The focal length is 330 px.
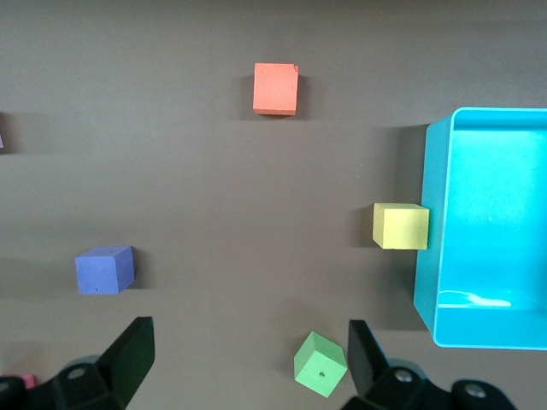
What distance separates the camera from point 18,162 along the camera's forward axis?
0.540 meters

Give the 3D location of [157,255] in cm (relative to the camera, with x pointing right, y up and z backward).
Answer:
(-19.9, -8.3, -55.6)

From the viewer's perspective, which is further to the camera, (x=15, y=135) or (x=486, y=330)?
(x=15, y=135)

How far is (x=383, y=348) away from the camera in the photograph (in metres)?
0.567

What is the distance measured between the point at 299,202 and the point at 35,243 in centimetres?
45.6

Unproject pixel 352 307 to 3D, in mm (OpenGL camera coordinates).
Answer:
(130, -170, -558)

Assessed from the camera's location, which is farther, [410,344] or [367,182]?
[410,344]

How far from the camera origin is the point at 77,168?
53.8 cm

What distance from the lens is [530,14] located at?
0.482 metres

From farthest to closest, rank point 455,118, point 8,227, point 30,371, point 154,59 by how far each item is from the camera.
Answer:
1. point 30,371
2. point 8,227
3. point 154,59
4. point 455,118

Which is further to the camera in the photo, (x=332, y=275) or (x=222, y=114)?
(x=332, y=275)

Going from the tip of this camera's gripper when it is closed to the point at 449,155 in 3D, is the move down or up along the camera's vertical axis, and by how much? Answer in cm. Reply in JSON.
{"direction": "up", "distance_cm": 12.6}

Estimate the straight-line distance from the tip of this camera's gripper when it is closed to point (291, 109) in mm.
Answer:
353

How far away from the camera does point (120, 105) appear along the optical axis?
1.708 ft

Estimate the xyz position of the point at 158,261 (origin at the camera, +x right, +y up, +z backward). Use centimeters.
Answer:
(-19.8, -9.4, -55.8)

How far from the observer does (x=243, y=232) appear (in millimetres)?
545

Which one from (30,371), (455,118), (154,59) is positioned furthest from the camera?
(30,371)

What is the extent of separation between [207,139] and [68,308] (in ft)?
1.270

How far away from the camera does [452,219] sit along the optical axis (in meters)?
0.526

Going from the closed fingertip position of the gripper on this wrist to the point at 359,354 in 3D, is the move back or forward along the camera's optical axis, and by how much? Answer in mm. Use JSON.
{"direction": "back", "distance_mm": 36}

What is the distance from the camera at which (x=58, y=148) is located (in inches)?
21.02

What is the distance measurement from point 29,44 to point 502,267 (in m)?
0.832

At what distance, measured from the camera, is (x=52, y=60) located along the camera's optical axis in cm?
51.4

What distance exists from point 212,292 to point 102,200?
23.9 centimetres

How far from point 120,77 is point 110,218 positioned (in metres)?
0.227

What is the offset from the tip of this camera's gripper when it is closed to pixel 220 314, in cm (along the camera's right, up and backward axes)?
(-8.3, -12.7, -40.4)

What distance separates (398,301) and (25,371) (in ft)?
2.225
